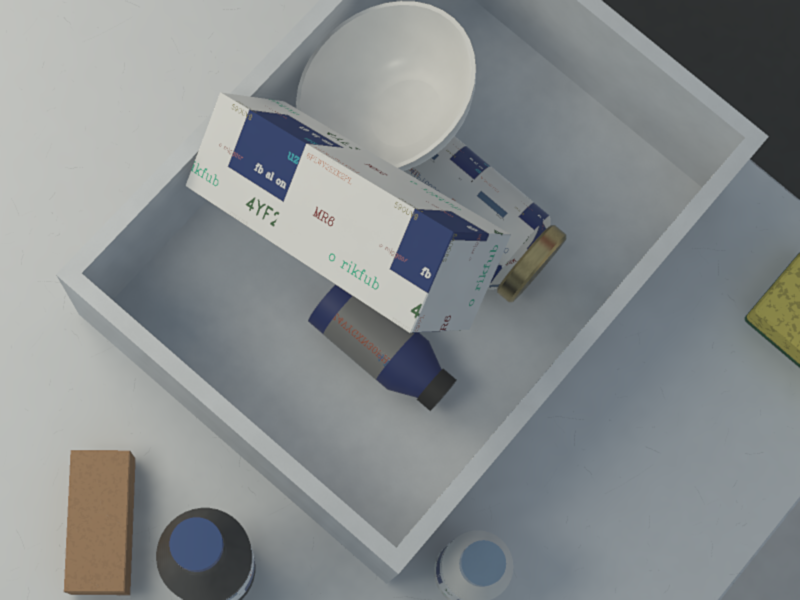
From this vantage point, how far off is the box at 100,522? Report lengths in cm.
108.2
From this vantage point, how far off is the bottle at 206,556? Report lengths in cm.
89.7
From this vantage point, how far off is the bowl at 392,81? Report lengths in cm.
114.4
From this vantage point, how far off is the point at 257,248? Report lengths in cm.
117.6
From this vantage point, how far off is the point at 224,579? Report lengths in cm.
96.4
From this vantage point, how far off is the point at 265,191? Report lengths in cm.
103.4
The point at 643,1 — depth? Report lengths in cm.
170.7
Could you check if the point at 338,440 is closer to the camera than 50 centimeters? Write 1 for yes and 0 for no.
0
